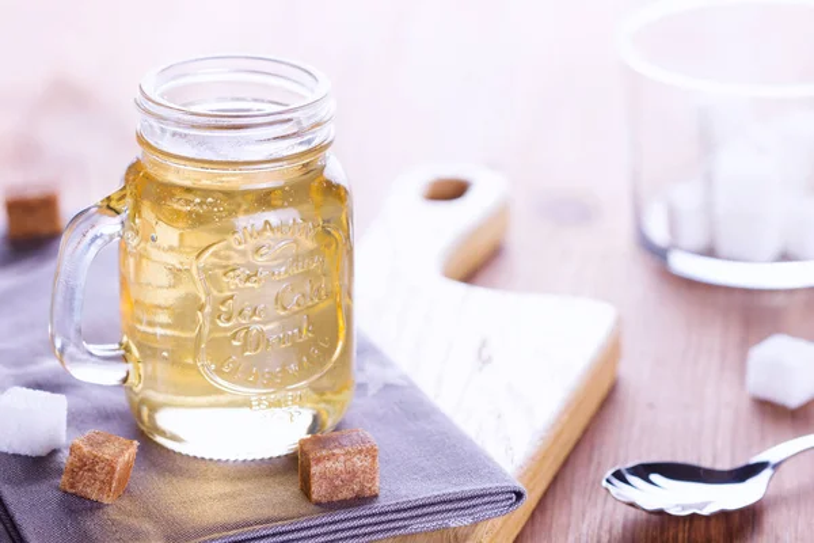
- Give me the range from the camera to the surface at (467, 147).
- 99.9 cm
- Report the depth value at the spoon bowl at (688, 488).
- 67.3 cm
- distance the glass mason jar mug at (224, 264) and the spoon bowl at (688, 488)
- 17.3 cm
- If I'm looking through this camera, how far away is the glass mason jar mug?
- 62.7 cm
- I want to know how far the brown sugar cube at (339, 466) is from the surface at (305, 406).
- 4.0 cm
